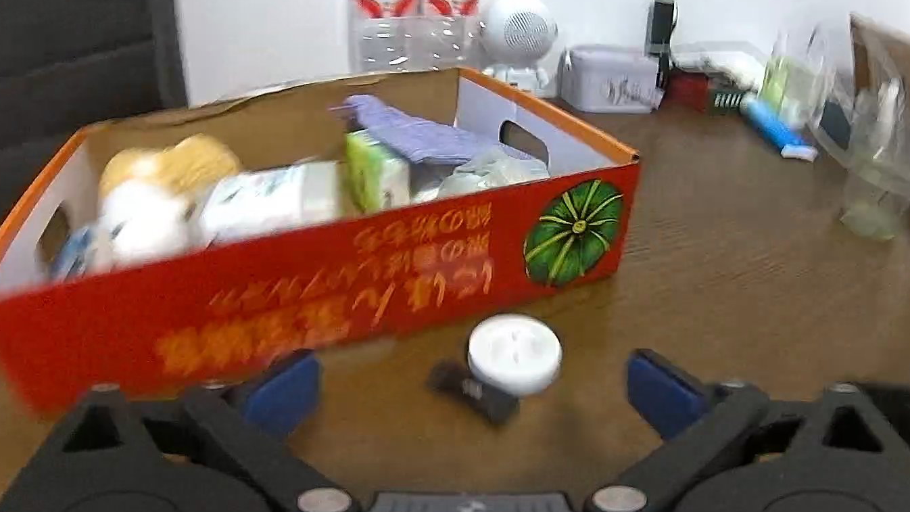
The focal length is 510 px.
* **distance camera to the white round disc:** 0.21 m
* **the white round disc breadth:** 0.04 m
* **range the white round disc at (x=516, y=353) to the red cardboard box at (x=211, y=313):** 0.13 m
